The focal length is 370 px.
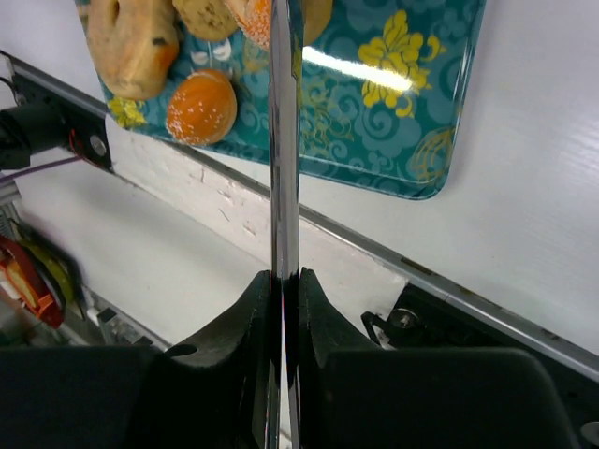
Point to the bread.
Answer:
[317,17]

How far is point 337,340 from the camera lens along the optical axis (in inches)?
3.10

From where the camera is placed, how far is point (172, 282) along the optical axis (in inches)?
23.15

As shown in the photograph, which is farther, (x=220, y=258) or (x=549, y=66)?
(x=220, y=258)

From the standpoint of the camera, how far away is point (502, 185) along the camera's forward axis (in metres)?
0.245

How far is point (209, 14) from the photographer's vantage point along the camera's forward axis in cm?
27.2

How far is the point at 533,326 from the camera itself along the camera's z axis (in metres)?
0.286

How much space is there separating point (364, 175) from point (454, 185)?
2.64 inches

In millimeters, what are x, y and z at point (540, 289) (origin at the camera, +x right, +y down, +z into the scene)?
(174, 45, 266)

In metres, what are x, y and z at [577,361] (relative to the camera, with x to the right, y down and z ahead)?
(0.210, 0.102, 0.278)

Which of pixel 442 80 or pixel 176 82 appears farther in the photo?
pixel 176 82

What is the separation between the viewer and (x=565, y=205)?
9.05 inches

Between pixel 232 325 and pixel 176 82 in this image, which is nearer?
pixel 232 325

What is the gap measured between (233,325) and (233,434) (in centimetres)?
2.6

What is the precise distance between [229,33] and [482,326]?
1.035ft

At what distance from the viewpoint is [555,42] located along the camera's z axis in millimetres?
194

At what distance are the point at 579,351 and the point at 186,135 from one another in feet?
1.170

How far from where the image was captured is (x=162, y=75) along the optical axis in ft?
1.048
